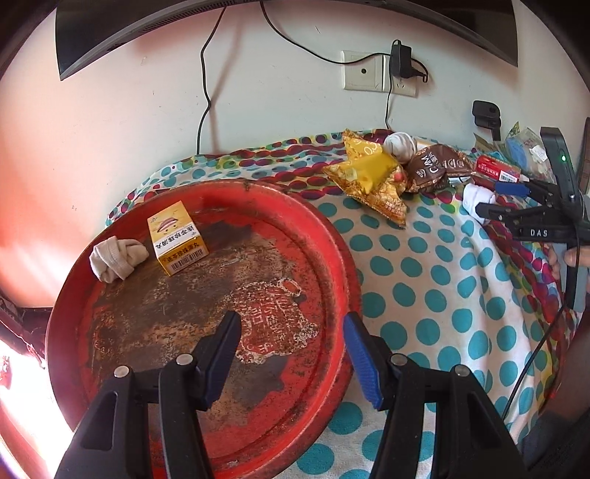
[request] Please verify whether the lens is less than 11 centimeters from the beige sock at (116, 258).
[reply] no
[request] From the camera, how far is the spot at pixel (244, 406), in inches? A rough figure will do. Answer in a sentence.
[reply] The range from the camera to the spot at pixel (244, 406) is 5 inches.
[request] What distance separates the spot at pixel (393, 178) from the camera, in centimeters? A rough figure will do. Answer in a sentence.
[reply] Along the camera's viewing axis, the spot at pixel (393, 178) is 25 centimeters out.
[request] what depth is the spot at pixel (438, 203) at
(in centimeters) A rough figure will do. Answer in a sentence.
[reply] The camera sees the spot at pixel (438, 203) at a depth of 27 centimeters.
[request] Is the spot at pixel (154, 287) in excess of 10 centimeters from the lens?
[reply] yes
